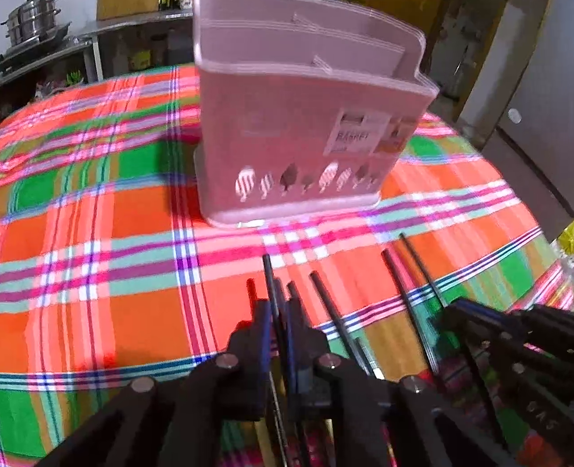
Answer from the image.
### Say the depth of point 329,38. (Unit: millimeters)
135 mm

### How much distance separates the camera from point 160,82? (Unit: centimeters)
32.8 cm

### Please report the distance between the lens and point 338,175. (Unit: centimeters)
18.1 cm

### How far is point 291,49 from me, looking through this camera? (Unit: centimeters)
13.5 cm

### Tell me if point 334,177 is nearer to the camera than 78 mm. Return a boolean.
false

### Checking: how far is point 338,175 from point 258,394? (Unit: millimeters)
147 mm

